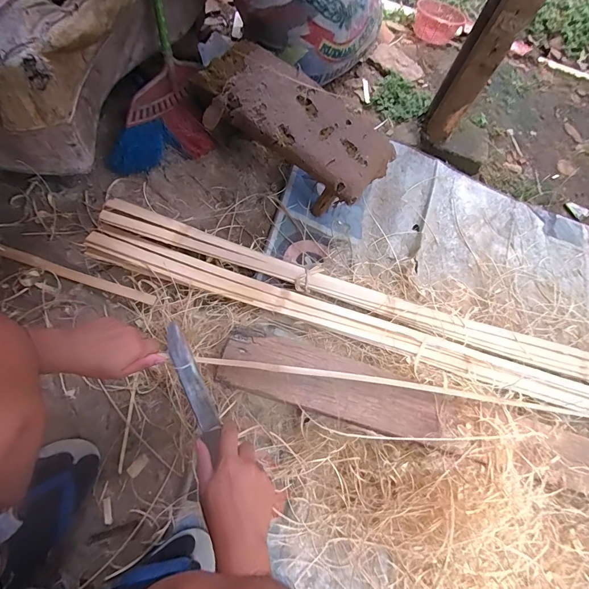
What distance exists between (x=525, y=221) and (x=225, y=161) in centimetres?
85.6

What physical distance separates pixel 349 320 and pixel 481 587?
52.8cm

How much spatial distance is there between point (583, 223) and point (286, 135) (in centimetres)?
95.3

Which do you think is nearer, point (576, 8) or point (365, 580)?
point (365, 580)

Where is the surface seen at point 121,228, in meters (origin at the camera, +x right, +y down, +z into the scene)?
(-0.362, -0.138, 0.713)

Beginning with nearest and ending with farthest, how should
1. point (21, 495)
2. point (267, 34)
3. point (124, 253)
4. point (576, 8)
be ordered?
point (21, 495) → point (124, 253) → point (267, 34) → point (576, 8)

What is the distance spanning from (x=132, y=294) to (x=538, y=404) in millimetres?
852

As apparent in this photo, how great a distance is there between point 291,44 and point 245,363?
728mm

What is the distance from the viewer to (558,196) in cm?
104.8

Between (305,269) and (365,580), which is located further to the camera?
(305,269)

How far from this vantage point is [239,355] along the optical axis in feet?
1.903

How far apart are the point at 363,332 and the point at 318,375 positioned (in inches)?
8.33

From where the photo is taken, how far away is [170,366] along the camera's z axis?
62.1 centimetres

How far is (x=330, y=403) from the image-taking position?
590mm

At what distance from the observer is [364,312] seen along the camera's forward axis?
2.560ft

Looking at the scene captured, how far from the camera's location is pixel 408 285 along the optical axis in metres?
0.834

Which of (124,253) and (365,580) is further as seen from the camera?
(124,253)

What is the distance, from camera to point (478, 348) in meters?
0.782

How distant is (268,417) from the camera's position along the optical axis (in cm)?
65.3

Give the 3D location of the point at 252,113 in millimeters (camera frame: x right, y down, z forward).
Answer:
(-84, -359, 676)

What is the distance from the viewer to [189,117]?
80.6cm

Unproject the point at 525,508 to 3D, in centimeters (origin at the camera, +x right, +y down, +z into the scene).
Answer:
(36.9, 34.3, 54.6)

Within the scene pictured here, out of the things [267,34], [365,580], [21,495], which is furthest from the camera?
[267,34]
